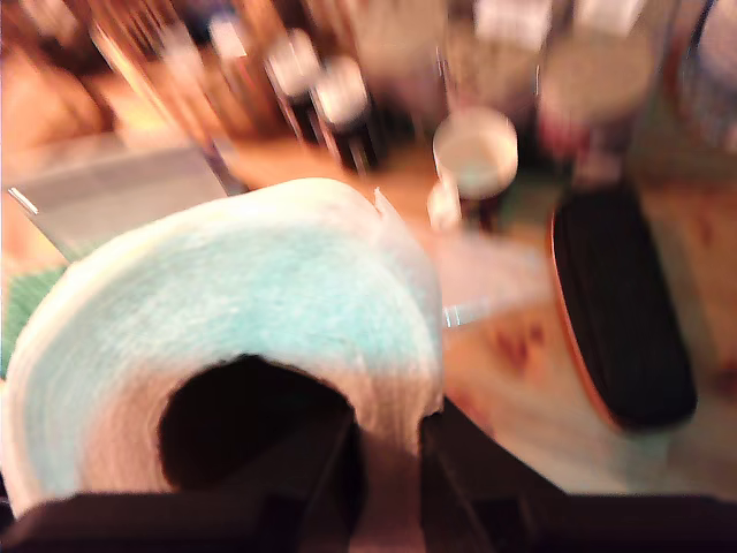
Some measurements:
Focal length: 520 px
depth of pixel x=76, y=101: 708 millimetres
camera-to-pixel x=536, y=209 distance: 585 millimetres
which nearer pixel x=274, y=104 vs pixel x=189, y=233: pixel x=189, y=233
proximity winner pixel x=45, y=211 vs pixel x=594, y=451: pixel x=594, y=451
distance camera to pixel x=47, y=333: 93 millimetres
